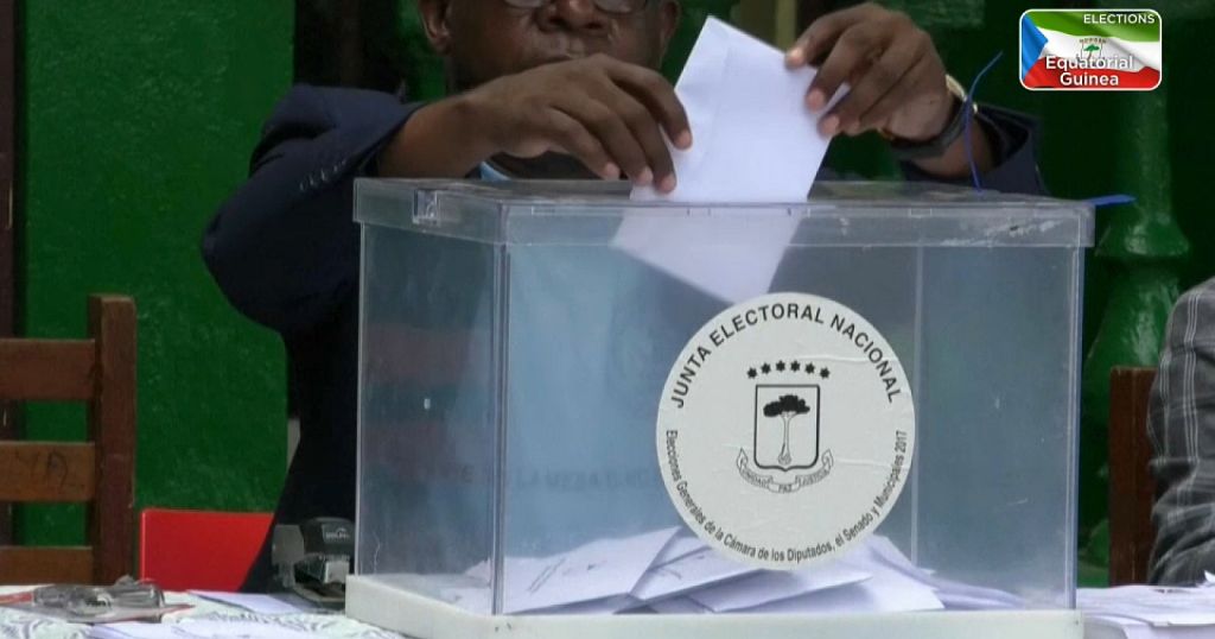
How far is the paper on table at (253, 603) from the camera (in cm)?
606.0
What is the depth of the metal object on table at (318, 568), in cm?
611.4
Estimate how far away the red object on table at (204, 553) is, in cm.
689.7
